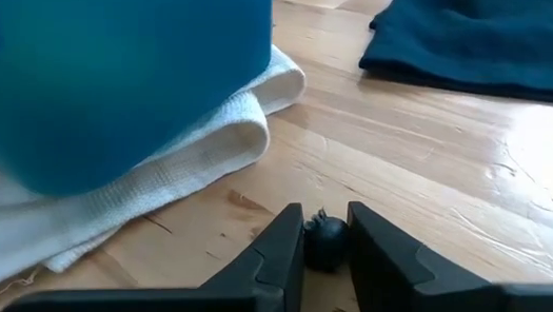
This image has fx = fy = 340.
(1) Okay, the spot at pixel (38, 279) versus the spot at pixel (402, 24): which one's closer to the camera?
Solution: the spot at pixel (38, 279)
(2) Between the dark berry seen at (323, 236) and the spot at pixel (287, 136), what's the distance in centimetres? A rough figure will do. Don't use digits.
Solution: six centimetres
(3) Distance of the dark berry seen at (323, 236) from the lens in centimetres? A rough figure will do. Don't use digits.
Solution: ten centimetres
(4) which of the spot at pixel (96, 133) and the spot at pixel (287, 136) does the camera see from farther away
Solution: the spot at pixel (287, 136)
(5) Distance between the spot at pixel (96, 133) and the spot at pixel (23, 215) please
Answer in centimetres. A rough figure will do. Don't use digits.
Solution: five centimetres
